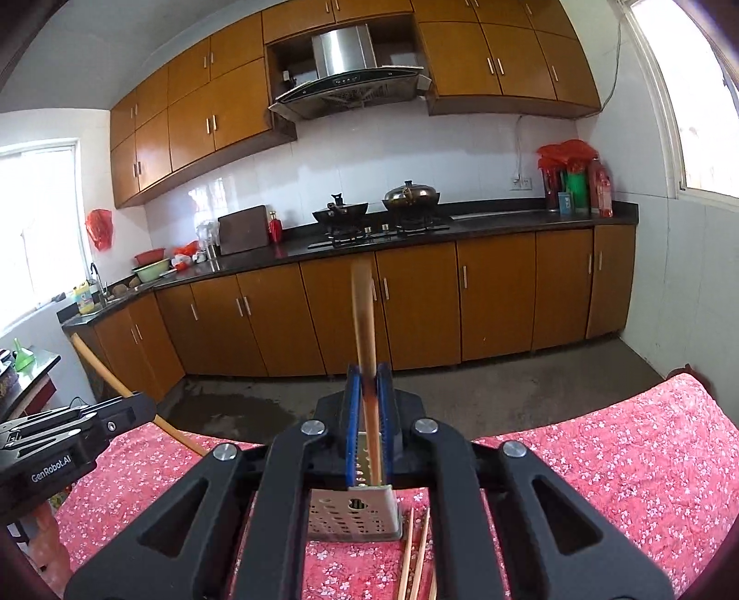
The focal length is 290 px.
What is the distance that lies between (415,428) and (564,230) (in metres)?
1.509

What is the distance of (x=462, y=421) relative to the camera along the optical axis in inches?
45.54

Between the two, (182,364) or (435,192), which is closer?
(435,192)

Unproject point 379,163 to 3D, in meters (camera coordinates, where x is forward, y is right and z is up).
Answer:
(1.693, 0.069, 0.883)

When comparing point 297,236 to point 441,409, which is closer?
point 441,409

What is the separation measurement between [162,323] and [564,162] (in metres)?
2.873

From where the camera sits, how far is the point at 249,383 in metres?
1.725

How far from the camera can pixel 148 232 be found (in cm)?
203.2

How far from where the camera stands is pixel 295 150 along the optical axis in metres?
1.713

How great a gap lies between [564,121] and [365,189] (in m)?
1.594

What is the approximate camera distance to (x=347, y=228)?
153.5cm

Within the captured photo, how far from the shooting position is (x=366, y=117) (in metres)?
1.592

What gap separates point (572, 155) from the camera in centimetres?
127.9

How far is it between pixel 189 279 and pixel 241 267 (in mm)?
414

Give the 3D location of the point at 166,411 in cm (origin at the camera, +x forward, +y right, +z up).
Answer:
(147.0, -137.4, -75.8)

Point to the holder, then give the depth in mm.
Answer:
[372,521], 216 mm

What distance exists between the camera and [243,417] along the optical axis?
1.400 meters

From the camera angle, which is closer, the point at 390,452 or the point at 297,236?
the point at 390,452
